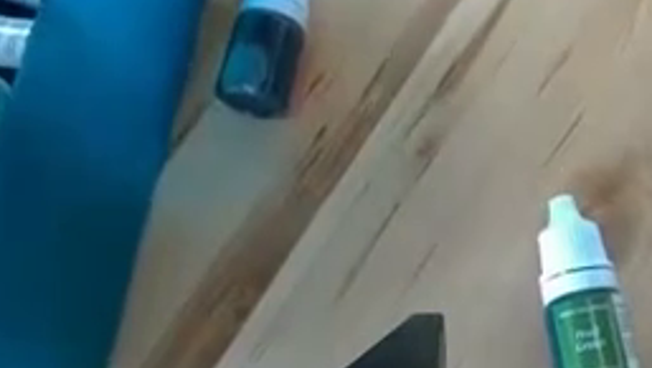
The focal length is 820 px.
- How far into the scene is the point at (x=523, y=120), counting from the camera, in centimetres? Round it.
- 21 centimetres.
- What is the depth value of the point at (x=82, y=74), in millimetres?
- 193 millimetres.
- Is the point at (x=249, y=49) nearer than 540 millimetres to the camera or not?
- Yes.
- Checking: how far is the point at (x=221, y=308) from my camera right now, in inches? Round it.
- 9 inches.
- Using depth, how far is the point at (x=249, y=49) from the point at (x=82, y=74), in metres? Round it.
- 0.04 metres.
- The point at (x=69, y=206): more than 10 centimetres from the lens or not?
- Yes.
